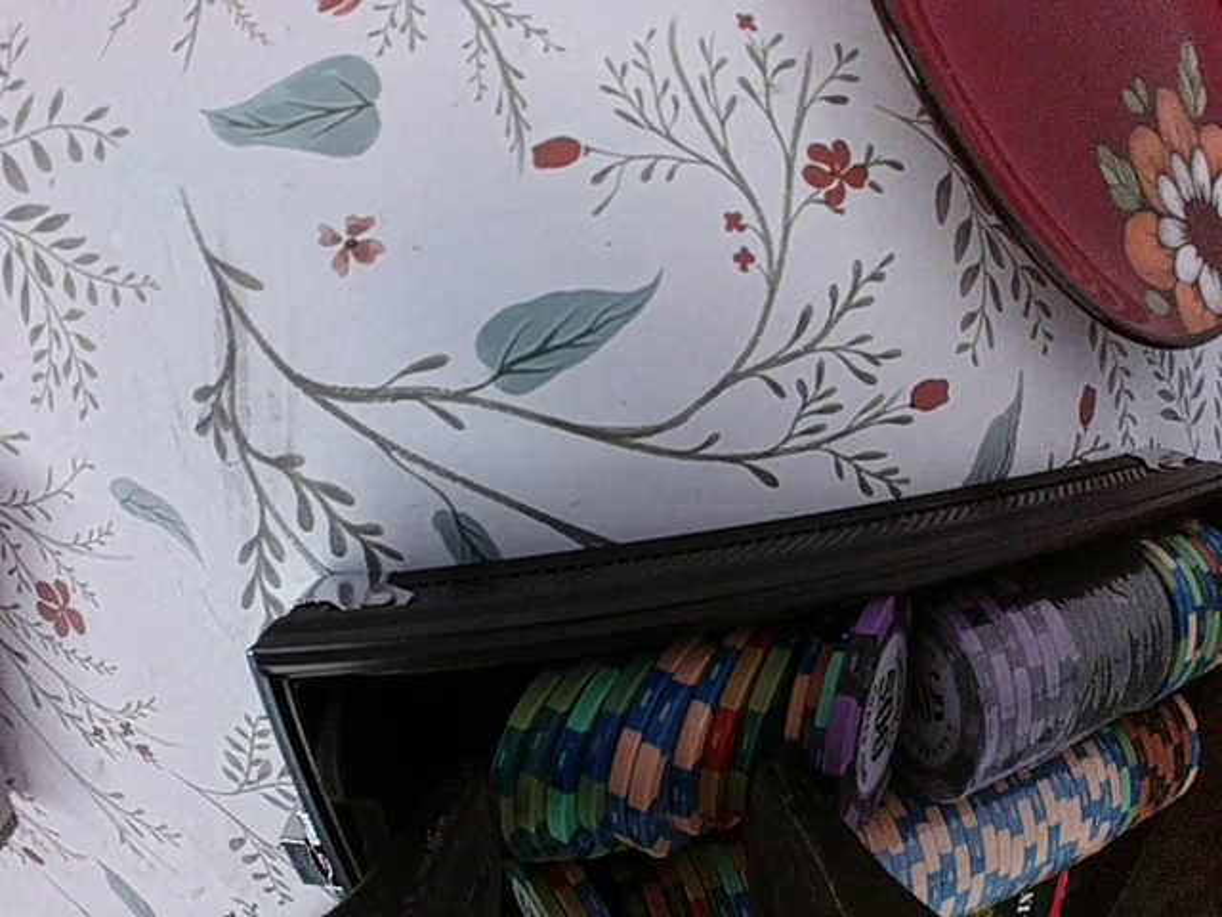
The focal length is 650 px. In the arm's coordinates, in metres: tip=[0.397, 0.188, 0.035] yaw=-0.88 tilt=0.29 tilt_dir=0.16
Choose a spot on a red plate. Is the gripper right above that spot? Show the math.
Red plate: at (1079, 106)
Going straight down, the gripper lands at: (622, 787)
Gap right in the image ≈ 0.110 m
Gap up in the image ≈ 0.123 m
Image right, in the arm's axes = (cos(yaw), sin(yaw)) = (cos(-0.88), sin(-0.88)) = (0.637, -0.771)
Image up, in the arm's axes = (-sin(yaw), cos(yaw)) = (0.771, 0.637)
Move = gap right · image right + gap up · image up = 0.110 · (0.637, -0.771) + 0.123 · (0.771, 0.637) = (0.165, -0.006) m
Goal = tip + move = (0.397, 0.188) + (0.165, -0.006) = (0.562, 0.182) m
Distance to move = √(0.165² + (-0.006)²) = 0.165 m
Lined up (within 0.02 m)? 0.165 ≥ 0.02, so no
